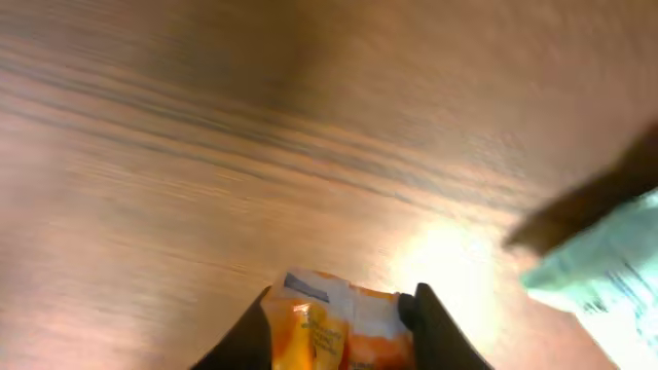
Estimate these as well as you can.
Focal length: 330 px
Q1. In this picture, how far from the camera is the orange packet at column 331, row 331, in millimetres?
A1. 77 millimetres or so.

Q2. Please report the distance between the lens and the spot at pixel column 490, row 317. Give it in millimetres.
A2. It's roughly 204 millimetres from the lens.

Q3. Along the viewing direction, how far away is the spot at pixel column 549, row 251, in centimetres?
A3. The camera is 17.8 centimetres from the spot at pixel column 549, row 251.

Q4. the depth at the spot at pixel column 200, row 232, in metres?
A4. Roughly 0.192 metres from the viewpoint.

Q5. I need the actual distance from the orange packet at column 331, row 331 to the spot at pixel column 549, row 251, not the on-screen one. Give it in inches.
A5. approx 6.1 inches

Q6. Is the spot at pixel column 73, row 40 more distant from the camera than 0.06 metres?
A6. yes

